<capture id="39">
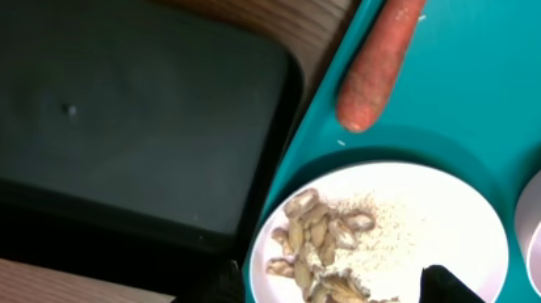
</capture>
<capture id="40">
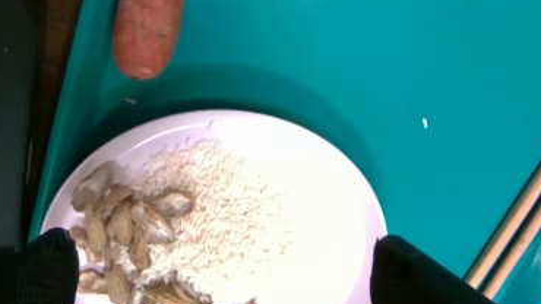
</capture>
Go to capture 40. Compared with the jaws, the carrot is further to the left in the image.
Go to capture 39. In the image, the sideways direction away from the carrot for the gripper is left.
